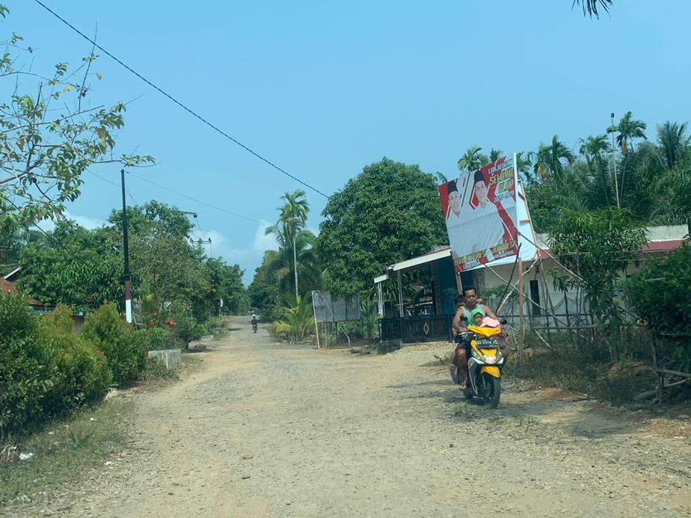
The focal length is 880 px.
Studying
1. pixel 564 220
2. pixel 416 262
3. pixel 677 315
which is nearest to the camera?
pixel 677 315

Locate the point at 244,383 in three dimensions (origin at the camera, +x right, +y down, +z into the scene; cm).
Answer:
(-225, 277, 1978)

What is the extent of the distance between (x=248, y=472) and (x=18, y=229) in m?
3.34

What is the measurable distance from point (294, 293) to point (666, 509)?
5473 cm

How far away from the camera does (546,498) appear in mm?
7041

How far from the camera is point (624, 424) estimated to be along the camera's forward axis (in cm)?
999

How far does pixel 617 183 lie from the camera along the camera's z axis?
32797mm

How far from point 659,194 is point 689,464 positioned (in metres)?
26.2

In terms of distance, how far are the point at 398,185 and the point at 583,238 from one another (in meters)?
20.6

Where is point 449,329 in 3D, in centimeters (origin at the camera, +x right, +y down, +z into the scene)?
(339, 227, 2880)

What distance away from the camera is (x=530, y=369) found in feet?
49.5

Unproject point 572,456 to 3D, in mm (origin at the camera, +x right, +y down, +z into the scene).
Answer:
(2178, 1891, 8569)

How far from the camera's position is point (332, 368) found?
2342 centimetres

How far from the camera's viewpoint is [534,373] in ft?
48.3

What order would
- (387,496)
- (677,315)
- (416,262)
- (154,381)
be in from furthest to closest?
(416,262), (154,381), (677,315), (387,496)

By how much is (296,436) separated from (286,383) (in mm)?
8082

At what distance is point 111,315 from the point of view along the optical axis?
18592 mm

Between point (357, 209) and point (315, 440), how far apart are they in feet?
79.3

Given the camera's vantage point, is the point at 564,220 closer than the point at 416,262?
Yes

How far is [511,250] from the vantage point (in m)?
16.7

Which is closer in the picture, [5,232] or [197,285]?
[5,232]

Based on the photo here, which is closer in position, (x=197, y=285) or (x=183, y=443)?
(x=183, y=443)

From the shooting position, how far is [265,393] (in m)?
17.0
